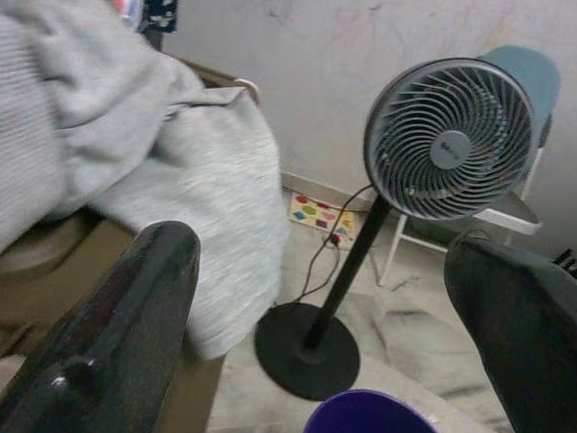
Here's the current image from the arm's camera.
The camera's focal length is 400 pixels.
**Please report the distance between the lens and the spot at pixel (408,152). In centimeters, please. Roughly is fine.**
Around 62 cm

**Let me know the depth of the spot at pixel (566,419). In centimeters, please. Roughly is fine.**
Around 6 cm

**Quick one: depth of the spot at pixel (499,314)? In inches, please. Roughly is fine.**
Around 3 in

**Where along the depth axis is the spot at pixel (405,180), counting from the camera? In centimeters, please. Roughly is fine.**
Around 63 cm

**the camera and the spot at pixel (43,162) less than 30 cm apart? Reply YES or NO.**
YES

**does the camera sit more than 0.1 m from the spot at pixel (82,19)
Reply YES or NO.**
YES

